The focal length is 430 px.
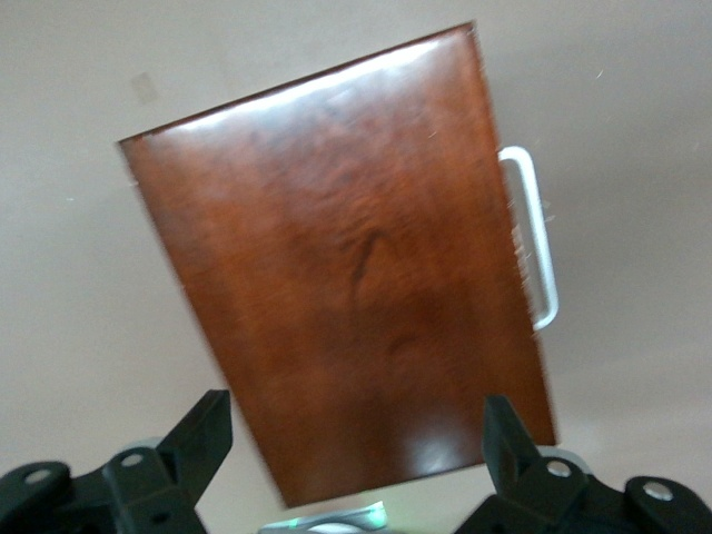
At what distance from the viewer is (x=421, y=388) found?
359 mm

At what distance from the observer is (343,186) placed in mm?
309

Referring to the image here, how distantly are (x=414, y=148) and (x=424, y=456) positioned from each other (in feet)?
0.864

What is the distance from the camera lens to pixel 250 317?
1.122ft

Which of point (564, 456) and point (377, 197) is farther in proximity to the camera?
point (377, 197)

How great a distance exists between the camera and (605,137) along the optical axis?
48.9cm

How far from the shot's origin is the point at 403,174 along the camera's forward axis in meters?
0.305

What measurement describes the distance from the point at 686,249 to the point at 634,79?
218 millimetres

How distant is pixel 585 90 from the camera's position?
475mm

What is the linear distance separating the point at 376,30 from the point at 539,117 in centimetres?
20.5

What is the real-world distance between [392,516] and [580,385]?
1.124 feet

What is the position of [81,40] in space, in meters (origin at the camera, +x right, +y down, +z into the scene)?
(-0.308, -0.256, 0.473)

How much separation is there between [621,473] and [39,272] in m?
0.862

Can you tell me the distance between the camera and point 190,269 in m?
0.330

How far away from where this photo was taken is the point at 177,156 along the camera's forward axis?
0.305 meters

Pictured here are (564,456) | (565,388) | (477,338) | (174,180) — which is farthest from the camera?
(565,388)

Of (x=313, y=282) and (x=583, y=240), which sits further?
(x=583, y=240)

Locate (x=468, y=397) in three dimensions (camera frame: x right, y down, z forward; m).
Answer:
(0.092, 0.106, 0.361)

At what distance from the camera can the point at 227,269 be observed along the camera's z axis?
1.083ft

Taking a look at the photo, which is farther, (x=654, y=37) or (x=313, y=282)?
(x=654, y=37)

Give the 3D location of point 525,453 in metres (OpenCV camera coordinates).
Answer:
(0.044, 0.048, 0.114)

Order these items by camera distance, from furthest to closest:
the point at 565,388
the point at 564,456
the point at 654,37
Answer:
the point at 565,388
the point at 654,37
the point at 564,456

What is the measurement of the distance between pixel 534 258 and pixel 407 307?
0.891 ft
